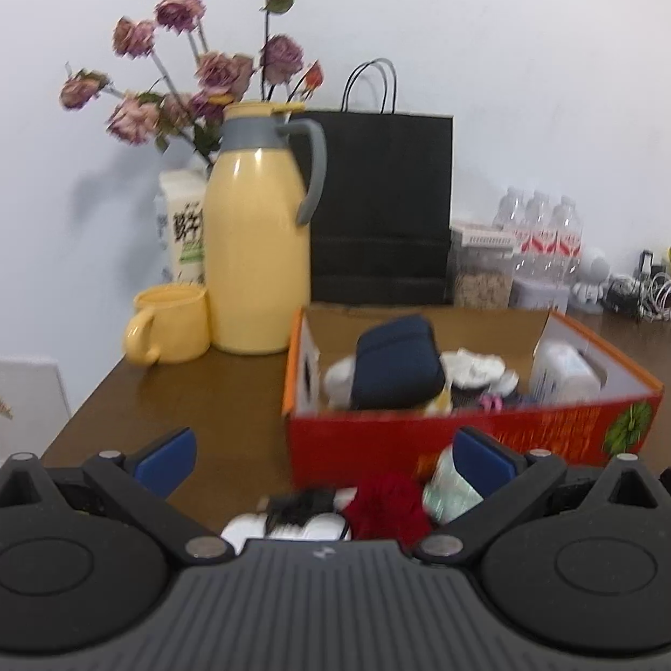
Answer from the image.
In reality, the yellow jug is 131mm wide.
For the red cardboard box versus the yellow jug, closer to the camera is the red cardboard box.
